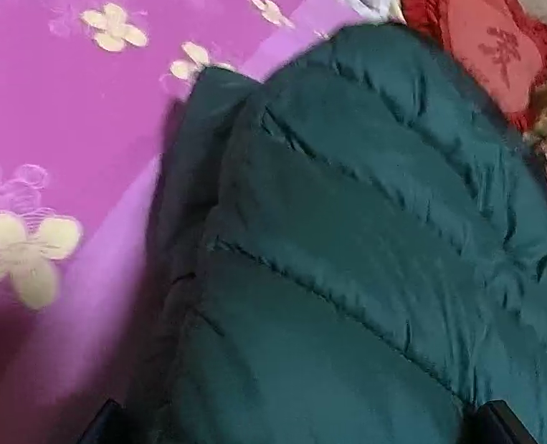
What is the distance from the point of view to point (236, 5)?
1.005 ft

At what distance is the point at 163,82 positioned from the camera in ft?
0.696

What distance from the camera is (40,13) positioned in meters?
0.178

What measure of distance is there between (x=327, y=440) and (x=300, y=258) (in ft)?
0.136

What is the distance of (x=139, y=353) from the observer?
141 mm

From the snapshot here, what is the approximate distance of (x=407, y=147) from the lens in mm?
138

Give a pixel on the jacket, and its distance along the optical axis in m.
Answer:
[363, 287], 0.103 m

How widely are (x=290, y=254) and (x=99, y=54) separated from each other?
0.155m

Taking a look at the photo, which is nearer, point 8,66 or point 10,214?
point 10,214

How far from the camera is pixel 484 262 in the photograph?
13.5 cm

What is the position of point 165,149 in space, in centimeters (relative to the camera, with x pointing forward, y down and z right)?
(19.2, -3.3, -4.8)

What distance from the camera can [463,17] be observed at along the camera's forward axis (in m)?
0.752

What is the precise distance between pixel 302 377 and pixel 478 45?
2.905 feet

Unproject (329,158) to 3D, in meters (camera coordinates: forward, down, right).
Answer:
(0.126, -0.019, 0.016)

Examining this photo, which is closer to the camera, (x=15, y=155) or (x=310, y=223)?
(x=310, y=223)

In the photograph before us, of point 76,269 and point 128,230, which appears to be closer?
point 76,269

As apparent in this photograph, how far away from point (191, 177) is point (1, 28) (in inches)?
4.74

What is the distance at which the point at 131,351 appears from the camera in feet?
0.458
